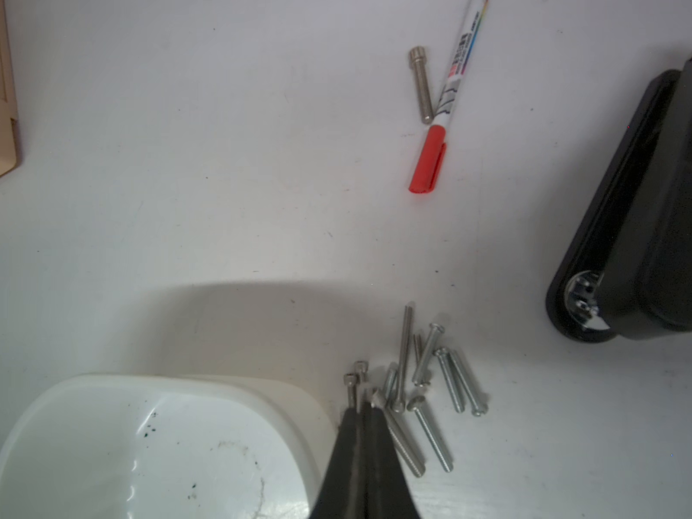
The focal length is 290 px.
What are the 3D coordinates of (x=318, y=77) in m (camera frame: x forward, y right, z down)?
(0.223, -0.021, -0.130)

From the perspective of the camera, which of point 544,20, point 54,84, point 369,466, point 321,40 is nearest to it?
point 369,466

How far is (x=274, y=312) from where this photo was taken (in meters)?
0.195

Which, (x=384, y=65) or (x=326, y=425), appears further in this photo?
(x=384, y=65)

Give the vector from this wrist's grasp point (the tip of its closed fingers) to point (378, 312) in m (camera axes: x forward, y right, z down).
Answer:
(0.085, 0.017, -0.019)

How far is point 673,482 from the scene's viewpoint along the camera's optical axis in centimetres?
13.6

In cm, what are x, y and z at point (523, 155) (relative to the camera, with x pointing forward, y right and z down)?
(17.7, 11.1, -6.0)

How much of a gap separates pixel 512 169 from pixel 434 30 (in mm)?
113

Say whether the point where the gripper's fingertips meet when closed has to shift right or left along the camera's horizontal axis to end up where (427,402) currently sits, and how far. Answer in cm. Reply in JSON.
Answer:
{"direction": "right", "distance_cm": 4.3}

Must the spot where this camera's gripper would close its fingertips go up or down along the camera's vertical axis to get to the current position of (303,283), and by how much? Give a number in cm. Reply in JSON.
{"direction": "up", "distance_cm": 3.6}

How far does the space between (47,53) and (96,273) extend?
0.228 metres

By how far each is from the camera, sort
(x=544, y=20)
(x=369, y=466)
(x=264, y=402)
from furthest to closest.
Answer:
(x=544, y=20), (x=264, y=402), (x=369, y=466)

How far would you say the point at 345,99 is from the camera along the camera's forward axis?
214mm

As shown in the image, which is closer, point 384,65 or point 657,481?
point 657,481

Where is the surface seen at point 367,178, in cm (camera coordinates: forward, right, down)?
(19.8, 1.5, -5.2)

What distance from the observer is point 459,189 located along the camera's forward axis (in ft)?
0.600

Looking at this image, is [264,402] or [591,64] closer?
[264,402]

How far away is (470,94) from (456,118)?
0.019 m

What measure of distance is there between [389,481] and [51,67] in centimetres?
42.7

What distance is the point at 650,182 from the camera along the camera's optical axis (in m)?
0.124

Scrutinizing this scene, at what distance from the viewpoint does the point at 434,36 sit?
8.11 inches

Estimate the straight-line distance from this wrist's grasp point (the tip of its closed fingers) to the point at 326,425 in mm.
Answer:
87

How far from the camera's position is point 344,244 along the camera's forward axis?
0.634 feet

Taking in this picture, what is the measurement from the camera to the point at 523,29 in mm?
193

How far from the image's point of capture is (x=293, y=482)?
172mm

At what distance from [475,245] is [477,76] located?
110 millimetres

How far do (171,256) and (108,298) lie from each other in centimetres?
5.8
